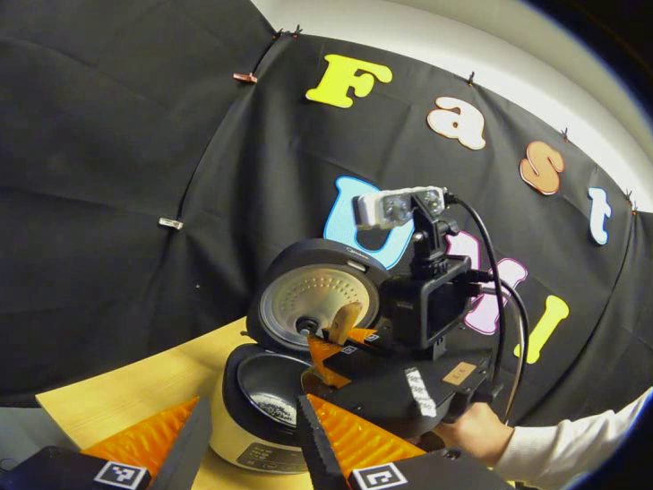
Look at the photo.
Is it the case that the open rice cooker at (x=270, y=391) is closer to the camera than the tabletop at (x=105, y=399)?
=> No.
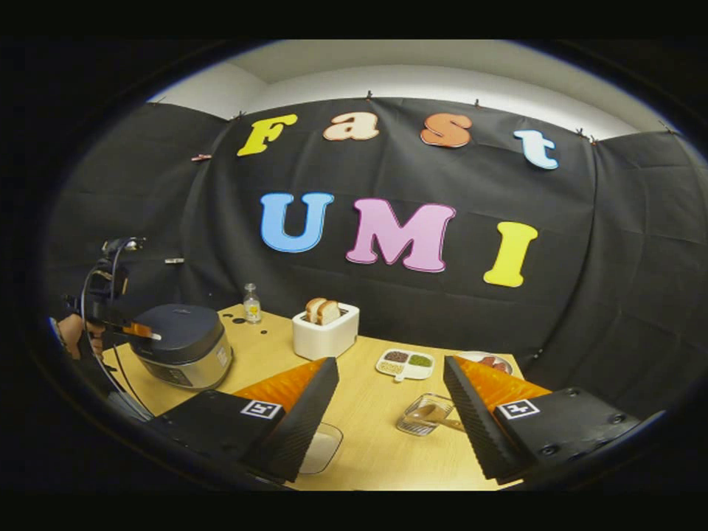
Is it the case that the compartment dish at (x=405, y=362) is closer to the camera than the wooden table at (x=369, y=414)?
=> No.
